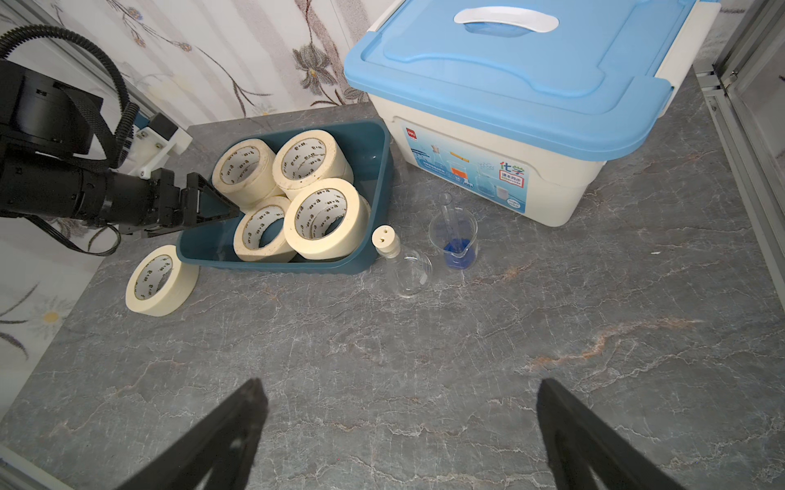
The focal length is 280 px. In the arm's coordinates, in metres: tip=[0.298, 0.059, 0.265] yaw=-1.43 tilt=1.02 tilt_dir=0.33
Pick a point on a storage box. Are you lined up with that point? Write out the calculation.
Storage box: pixel (527, 90)
Going straight down, the gripper lands at: (466, 406)
Error right in the picture ≈ 0.094 m
Error up in the picture ≈ 0.226 m
Picture right, in the arm's axes = (cos(yaw), sin(yaw)) = (cos(-1.43), sin(-1.43)) = (0.140, -0.990)
Picture up, in the arm's axes = (-sin(yaw), cos(yaw)) = (0.990, 0.140)
Move = error right × picture right + error up × picture up = 0.094 × (0.140, -0.990) + 0.226 × (0.990, 0.140) = (0.237, -0.061) m
Target = tip + move = (0.298, 0.059) + (0.237, -0.061) = (0.535, -0.002) m
Length of the move = √(0.237² + (-0.061)²) = 0.245 m
Lined up (within 0.02 m)? 0.245 ≥ 0.02, so no
